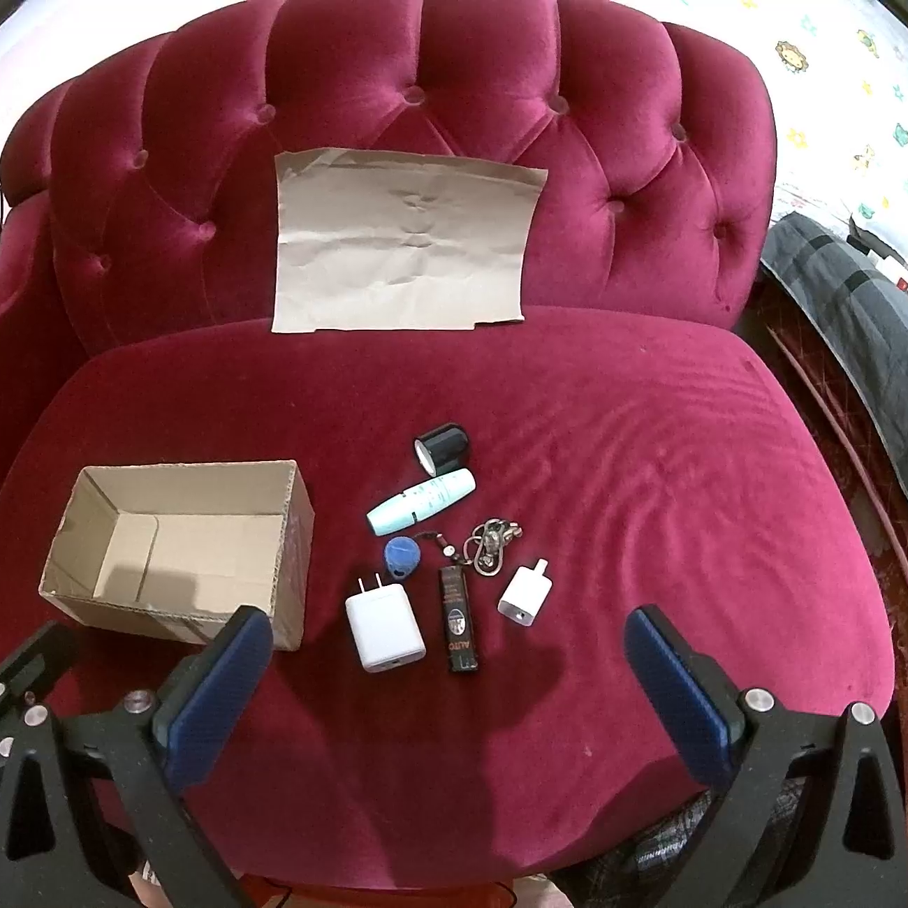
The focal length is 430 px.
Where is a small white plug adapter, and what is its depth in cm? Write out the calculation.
Pixel: (383, 622)
Endpoints: (352, 631), (413, 612)
Size in pixels = √((413 - 352)² + (631 - 612)²) = 64 px
Physical size ≈ 4.2 cm
Depth = focal length × physical size / size in pixels = 430 × 4.2 / 64 = 28.2 cm
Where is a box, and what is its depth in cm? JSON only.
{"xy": [158, 550], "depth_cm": 30.5}
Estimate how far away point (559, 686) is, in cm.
26.9
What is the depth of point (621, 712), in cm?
25.6
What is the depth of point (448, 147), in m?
0.389
